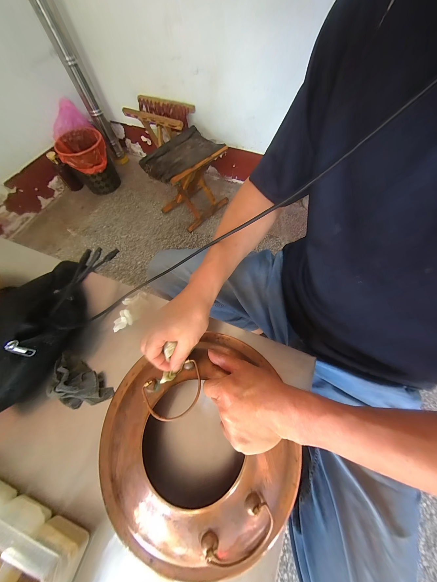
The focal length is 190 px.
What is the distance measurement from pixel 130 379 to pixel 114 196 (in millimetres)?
1231

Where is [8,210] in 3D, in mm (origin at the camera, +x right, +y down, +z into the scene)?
(-1105, -424, 1004)

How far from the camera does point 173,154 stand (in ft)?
2.75

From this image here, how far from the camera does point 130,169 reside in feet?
4.31

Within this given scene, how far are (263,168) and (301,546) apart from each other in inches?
23.11

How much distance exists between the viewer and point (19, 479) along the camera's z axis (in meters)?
0.28

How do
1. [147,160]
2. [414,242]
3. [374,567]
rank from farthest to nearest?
[147,160] > [374,567] > [414,242]

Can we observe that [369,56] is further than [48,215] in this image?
No

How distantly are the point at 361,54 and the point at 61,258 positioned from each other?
4.224ft

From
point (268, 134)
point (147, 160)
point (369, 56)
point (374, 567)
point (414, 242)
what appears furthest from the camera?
point (268, 134)

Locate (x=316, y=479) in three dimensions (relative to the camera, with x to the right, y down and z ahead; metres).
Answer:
(0.167, 0.320, 0.324)

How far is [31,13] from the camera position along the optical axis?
760mm

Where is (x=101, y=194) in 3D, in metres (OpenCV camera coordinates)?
(-0.741, -0.606, 1.201)

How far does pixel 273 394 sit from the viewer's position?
23.4 cm

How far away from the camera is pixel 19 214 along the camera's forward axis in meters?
1.06

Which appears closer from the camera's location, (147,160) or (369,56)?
(369,56)

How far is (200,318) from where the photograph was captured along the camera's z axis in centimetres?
26.1

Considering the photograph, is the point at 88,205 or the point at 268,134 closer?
the point at 268,134

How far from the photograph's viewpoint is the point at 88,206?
3.766 ft

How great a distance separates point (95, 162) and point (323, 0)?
115.0 centimetres

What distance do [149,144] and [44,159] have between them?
596mm

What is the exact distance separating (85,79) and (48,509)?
5.216 feet

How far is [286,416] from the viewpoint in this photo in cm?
22.7
